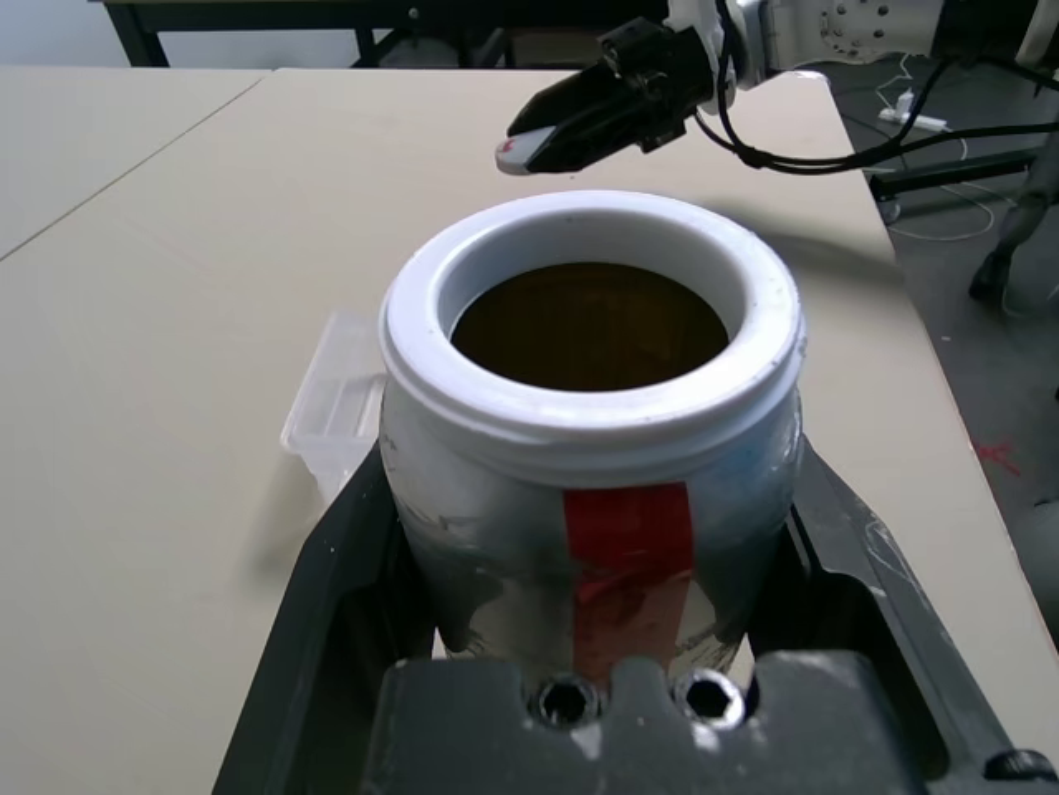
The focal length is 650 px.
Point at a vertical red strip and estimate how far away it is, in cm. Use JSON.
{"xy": [631, 539], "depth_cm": 6.8}
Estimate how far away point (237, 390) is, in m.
0.31
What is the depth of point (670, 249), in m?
0.09
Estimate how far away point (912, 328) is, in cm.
34.4
